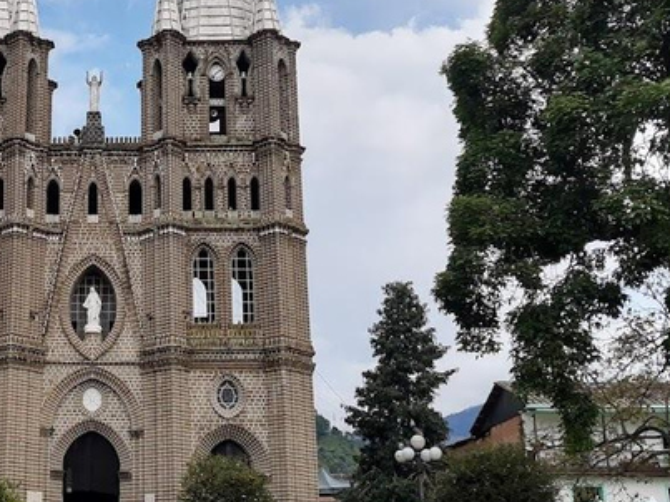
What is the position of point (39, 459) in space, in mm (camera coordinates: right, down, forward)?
(-9001, 6369, 35618)

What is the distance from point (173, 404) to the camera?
3611 cm

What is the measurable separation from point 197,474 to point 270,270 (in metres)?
12.8

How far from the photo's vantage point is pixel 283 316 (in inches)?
1472

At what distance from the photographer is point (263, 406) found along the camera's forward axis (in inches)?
1461

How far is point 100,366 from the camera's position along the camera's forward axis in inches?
1457

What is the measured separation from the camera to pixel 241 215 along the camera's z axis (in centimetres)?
3884

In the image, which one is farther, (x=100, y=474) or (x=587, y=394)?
(x=100, y=474)

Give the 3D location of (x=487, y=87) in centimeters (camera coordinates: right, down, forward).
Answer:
(331, -357, 2607)

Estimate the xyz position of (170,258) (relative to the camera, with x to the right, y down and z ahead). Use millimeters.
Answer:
(-5235, 246, 37397)

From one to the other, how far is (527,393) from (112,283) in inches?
737

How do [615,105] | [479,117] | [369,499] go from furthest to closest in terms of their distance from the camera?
[369,499] > [479,117] > [615,105]

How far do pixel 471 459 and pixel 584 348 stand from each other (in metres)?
2.98

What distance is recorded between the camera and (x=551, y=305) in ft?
74.9

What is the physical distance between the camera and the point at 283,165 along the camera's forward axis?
39096mm

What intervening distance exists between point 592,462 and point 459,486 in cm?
390

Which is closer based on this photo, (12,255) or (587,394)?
(587,394)

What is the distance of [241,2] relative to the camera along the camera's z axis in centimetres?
4194

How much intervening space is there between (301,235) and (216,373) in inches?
211

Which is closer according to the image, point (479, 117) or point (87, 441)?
point (479, 117)

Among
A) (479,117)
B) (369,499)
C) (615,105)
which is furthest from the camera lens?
(369,499)

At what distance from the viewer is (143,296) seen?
123 ft

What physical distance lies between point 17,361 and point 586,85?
20.2m
